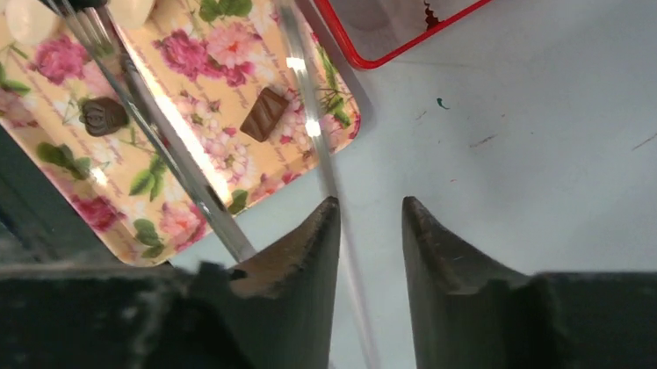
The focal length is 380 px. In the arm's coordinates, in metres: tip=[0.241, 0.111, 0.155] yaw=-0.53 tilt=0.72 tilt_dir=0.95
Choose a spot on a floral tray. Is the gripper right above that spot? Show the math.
Floral tray: at (205, 46)
Spot straight below the gripper: (356, 150)
Offset right in the image ≈ -0.106 m
Offset up in the image ≈ 0.078 m
Image right, in the arm's axes = (cos(yaw), sin(yaw)) = (cos(-0.53), sin(-0.53)) = (0.863, -0.506)
Image up, in the arm's axes = (-sin(yaw), cos(yaw)) = (0.506, 0.863)
Move = offset right · image right + offset up · image up = -0.106 · (0.863, -0.506) + 0.078 · (0.506, 0.863) = (-0.052, 0.121) m
New position = tip + move = (0.241, 0.111) + (-0.052, 0.121) = (0.189, 0.232) m
Length of the move = √((-0.052)² + 0.121²) = 0.132 m
Lined up (within 0.02 m)? 0.132 ≥ 0.02, so no
